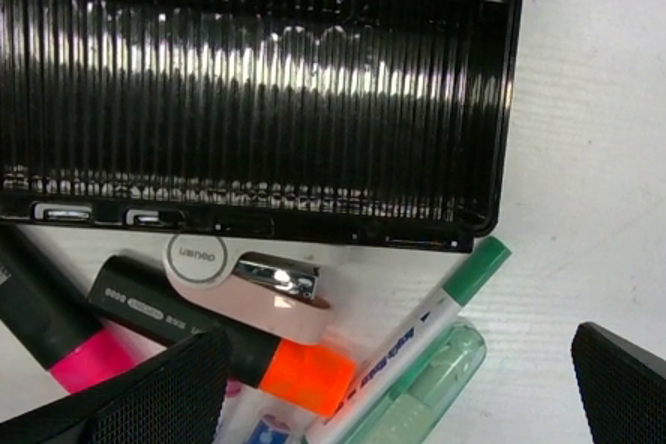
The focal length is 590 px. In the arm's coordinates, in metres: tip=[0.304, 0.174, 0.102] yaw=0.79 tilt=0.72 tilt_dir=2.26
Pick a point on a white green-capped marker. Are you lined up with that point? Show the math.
White green-capped marker: pixel (402, 339)
Spot straight below the gripper: (381, 264)
Offset right in the picture ≈ 0.008 m
Offset up in the picture ≈ -0.031 m
Picture right, in the arm's axes = (cos(yaw), sin(yaw)) = (cos(0.79), sin(0.79)) = (0.704, 0.710)
Picture up, in the arm's axes = (-sin(yaw), cos(yaw)) = (-0.710, 0.704)
Move = offset right × picture right + offset up × picture up = 0.008 × (0.704, 0.710) + (-0.031) × (-0.710, 0.704) = (0.028, -0.016) m
Target = tip + move = (0.304, 0.174) + (0.028, -0.016) = (0.332, 0.158) m
Distance to move = √(0.028² + (-0.016)²) = 0.032 m
Lined up (within 0.02 m)? 0.032 ≥ 0.02, so no
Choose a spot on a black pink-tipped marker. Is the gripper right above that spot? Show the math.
Black pink-tipped marker: pixel (18, 302)
Spot straight below the gripper: (381, 264)
Offset right in the picture ≈ -0.135 m
Offset up in the picture ≈ -0.010 m
Picture right, in the arm's axes = (cos(yaw), sin(yaw)) = (cos(0.79), sin(0.79)) = (0.704, 0.710)
Picture up, in the arm's axes = (-sin(yaw), cos(yaw)) = (-0.710, 0.704)
Move = offset right × picture right + offset up × picture up = -0.135 × (0.704, 0.710) + (-0.010) × (-0.710, 0.704) = (-0.088, -0.103) m
Target = tip + move = (0.304, 0.174) + (-0.088, -0.103) = (0.216, 0.071) m
Distance to move = √((-0.088)² + (-0.103)²) = 0.135 m
Lined up (within 0.02 m)? 0.135 ≥ 0.02, so no
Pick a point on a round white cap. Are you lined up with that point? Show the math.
Round white cap: pixel (195, 254)
Spot straight below the gripper: (381, 264)
Offset right in the picture ≈ -0.068 m
Offset up in the picture ≈ 0.009 m
Picture right, in the arm's axes = (cos(yaw), sin(yaw)) = (cos(0.79), sin(0.79)) = (0.704, 0.710)
Picture up, in the arm's axes = (-sin(yaw), cos(yaw)) = (-0.710, 0.704)
Move = offset right × picture right + offset up × picture up = -0.068 × (0.704, 0.710) + 0.009 × (-0.710, 0.704) = (-0.054, -0.042) m
Target = tip + move = (0.304, 0.174) + (-0.054, -0.042) = (0.250, 0.132) m
Distance to move = √((-0.054)² + (-0.042)²) = 0.068 m
Lined up (within 0.02 m)? 0.068 ≥ 0.02, so no
